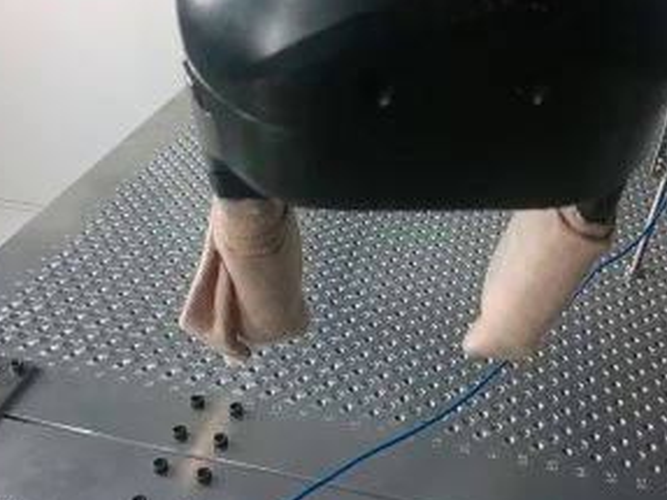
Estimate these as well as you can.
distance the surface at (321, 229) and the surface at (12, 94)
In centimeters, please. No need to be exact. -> Roughly 135 cm.
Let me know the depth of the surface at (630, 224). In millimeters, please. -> I'd say 755 mm.
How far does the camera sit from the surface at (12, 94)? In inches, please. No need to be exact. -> 70 in.
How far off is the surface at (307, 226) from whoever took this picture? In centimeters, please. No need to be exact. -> I'd estimate 73 cm.
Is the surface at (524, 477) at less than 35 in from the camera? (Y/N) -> Y.
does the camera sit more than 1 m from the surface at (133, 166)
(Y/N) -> N.
